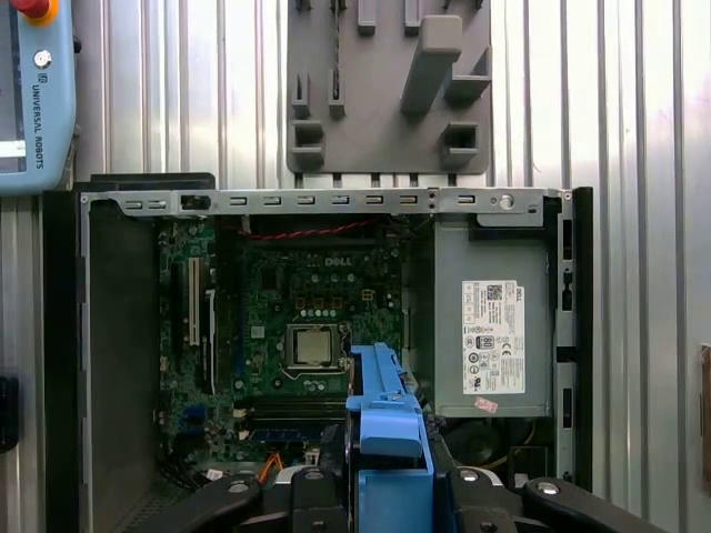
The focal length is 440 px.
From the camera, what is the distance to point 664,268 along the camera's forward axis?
453 millimetres

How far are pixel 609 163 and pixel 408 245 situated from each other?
0.23 m

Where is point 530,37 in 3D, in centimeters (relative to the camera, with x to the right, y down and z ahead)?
(18.2, -24.4, 45.3)

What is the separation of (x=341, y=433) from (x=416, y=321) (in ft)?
0.88

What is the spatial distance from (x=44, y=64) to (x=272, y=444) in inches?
16.68

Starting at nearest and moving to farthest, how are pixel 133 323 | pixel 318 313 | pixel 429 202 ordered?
1. pixel 429 202
2. pixel 133 323
3. pixel 318 313

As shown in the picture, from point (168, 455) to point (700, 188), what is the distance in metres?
0.60

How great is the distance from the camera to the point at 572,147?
0.45m

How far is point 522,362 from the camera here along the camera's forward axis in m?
0.30

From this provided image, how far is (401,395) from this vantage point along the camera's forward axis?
156mm

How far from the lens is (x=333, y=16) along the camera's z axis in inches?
17.41

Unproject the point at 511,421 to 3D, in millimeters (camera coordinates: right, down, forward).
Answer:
(152, 146, 427)

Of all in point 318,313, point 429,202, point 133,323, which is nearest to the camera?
point 429,202

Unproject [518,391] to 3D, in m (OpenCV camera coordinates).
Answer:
(0.111, 0.082, 0.297)

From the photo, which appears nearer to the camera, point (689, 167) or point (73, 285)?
point (73, 285)

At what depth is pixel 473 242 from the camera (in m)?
0.30

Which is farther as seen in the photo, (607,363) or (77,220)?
(607,363)

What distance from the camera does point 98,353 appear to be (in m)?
0.30

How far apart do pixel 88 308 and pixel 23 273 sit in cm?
23.9

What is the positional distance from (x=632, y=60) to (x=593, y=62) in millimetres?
41

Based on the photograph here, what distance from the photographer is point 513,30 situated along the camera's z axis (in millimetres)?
453

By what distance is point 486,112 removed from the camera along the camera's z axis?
1.467 ft

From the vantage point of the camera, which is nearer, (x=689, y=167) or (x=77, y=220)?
(x=77, y=220)
